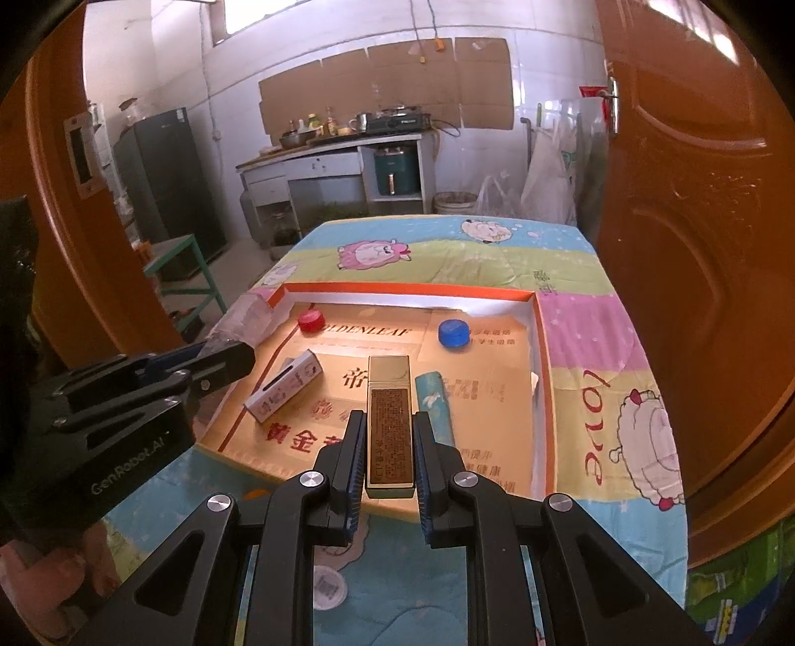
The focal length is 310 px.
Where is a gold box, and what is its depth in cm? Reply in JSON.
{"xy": [389, 428], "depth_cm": 11.0}
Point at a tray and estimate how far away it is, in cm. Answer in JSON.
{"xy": [542, 358], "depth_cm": 23.6}
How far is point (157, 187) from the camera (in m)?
1.62
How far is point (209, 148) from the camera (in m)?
1.98
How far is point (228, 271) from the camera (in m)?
2.08
